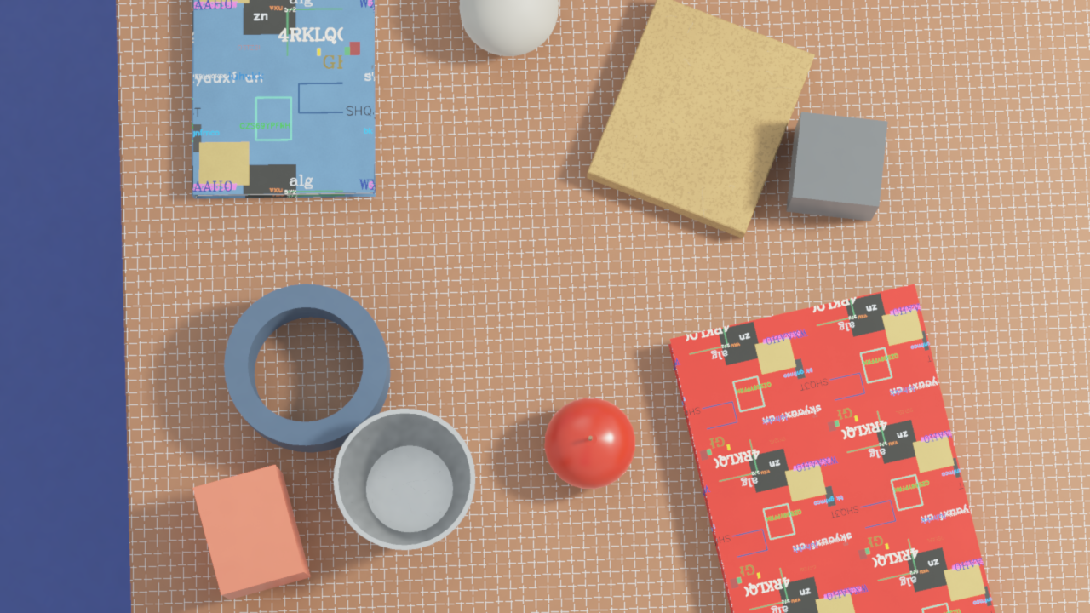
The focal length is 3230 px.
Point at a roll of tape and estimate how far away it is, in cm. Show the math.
Position in the image: (280, 314)
Endpoints: (245, 420), (367, 312)
Span in pixels = √((367 − 245)² + (420 − 312)²) = 163 px
True span ≈ 10.7 cm
Distance = focal length × true span ÷ span in pixels = 3230 × 10.7 ÷ 163 = 212.0 cm
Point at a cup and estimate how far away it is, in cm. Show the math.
Position in the image: (404, 478)
Endpoints: (334, 479), (474, 479)
Span in pixels = 474 − 334 = 140 px
True span ≈ 9.1 cm
Distance = focal length × true span ÷ span in pixels = 3230 × 9.1 ÷ 140 = 209.9 cm
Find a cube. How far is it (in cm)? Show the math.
Position in the image: (836, 166)
Endpoints: (831, 216), (842, 116)
Span in pixels = √((842 − 831)² + (216 − 116)²) = 101 px
True span ≈ 7.0 cm
Distance = focal length × true span ÷ span in pixels = 3230 × 7.0 ÷ 101 = 223.9 cm
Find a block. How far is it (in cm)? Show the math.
Position in the image: (251, 532)
Endpoints: (236, 476), (266, 588)
Span in pixels = √((266 − 236)² + (588 − 476)²) = 116 px
True span ≈ 7.6 cm
Distance = focal length × true span ÷ span in pixels = 3230 × 7.6 ÷ 116 = 211.6 cm
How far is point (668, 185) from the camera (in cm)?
216.5
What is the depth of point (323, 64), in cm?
218.5
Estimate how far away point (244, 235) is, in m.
2.185
